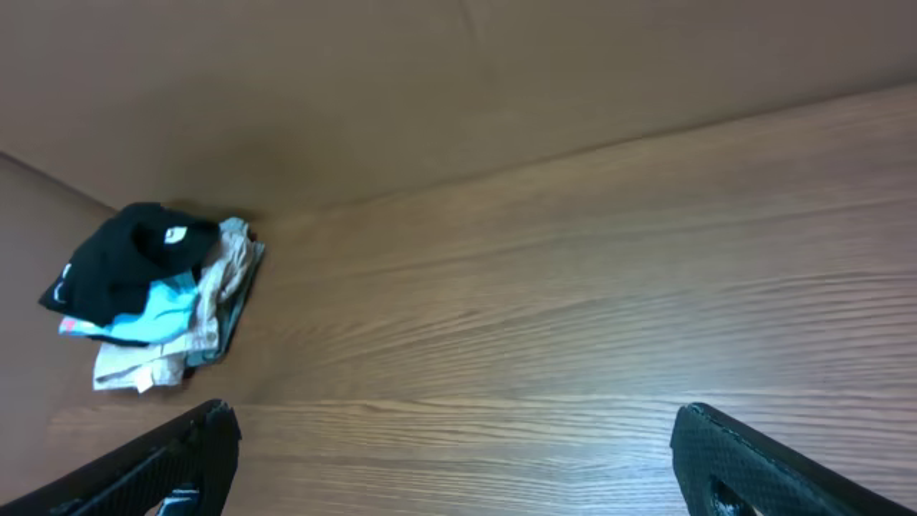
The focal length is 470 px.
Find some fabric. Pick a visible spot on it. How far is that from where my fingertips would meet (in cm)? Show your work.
Where the fingertips would meet: at (453, 426), depth ~ 9.5 cm
Fabric: at (151, 242), depth ~ 72.7 cm
Ahead = object depth - fingertip depth = 72.7 - 9.5 = 63.2 cm
Right of the fingertips ~ -47.8 cm
Down from the fingertips ~ -5.5 cm
Total distance = sqrt(ahead**2 + right**2 + down**2) = sqrt(63.2**2 + (-47.8)**2 + (-5.5)**2) = 79.4 cm
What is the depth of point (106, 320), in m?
0.714
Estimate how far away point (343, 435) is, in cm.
61.5
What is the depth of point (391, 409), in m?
0.607
